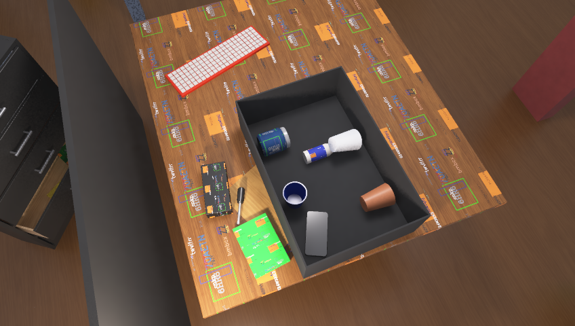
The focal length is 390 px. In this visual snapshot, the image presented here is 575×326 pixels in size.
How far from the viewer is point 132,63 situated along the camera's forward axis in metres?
2.473

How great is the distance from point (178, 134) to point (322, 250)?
679 millimetres

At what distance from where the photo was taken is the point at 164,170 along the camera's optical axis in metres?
2.144

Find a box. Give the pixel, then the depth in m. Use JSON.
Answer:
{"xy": [216, 189], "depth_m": 1.302}

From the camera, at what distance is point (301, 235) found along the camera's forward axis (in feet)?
4.173

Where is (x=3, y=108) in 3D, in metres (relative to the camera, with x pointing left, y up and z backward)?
(1.041, 0.200, -1.414)

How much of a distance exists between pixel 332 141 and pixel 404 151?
0.947ft

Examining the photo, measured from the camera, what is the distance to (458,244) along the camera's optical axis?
1.969 m

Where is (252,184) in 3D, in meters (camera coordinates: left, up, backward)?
(0.123, -0.075, -1.354)

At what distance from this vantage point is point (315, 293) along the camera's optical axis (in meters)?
1.860

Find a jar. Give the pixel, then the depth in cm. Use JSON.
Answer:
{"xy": [273, 141], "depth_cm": 133.7}

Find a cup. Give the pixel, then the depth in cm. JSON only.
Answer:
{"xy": [294, 194], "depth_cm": 133.0}

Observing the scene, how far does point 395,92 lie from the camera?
1531 mm

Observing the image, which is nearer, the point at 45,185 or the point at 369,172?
the point at 369,172

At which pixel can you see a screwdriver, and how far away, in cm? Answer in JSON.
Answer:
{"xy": [240, 201], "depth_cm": 130.1}

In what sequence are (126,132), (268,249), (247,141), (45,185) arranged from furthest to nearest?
(45,185) → (126,132) → (247,141) → (268,249)

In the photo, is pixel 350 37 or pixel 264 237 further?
pixel 350 37

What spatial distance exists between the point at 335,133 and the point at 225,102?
1.454 ft

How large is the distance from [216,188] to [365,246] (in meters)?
0.522

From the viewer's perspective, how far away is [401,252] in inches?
76.76

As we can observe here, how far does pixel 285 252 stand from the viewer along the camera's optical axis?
1236mm
